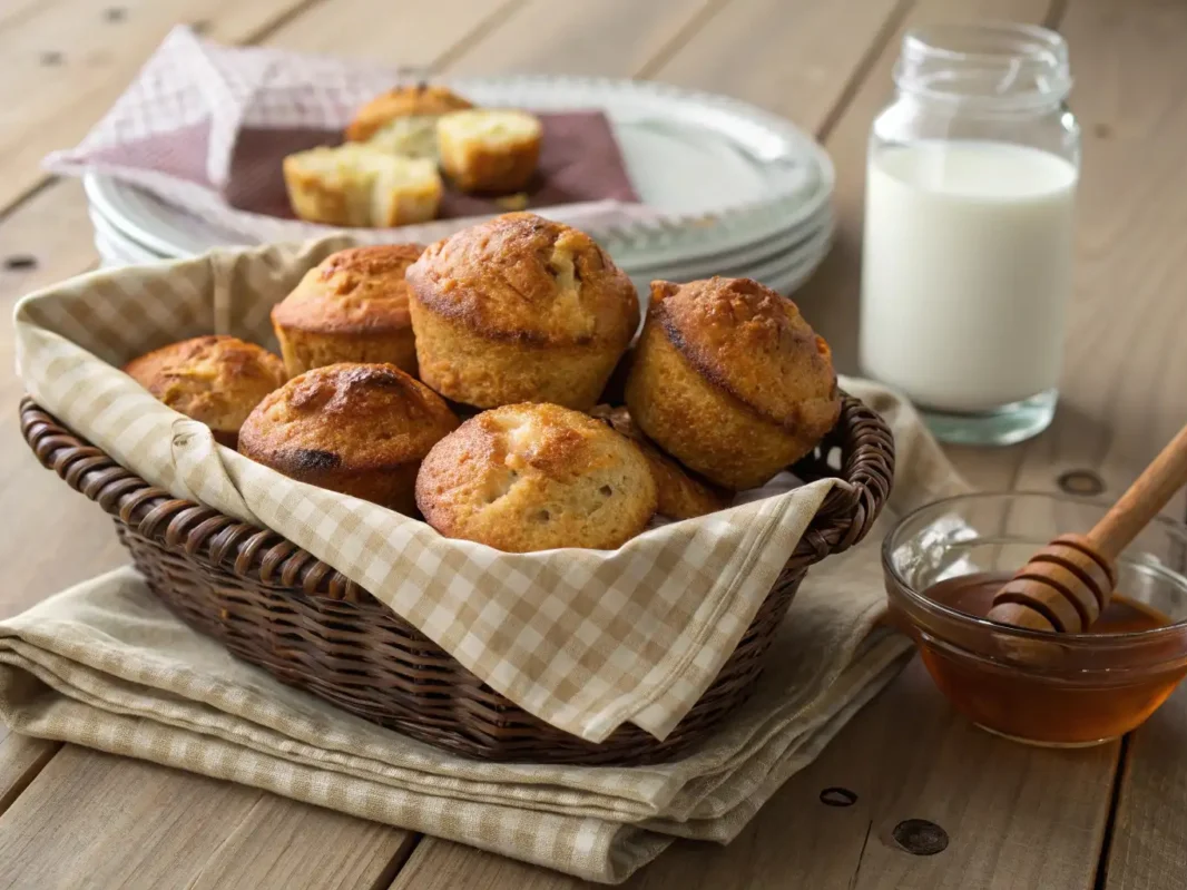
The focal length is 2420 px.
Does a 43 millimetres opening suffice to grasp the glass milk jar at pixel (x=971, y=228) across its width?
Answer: no
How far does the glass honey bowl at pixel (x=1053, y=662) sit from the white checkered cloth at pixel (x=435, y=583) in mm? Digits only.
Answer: 172
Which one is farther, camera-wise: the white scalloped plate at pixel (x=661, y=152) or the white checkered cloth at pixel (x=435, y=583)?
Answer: white scalloped plate
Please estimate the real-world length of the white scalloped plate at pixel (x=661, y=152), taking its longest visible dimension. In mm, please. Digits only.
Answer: 307
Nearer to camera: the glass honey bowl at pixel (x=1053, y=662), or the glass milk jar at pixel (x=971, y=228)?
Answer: glass honey bowl
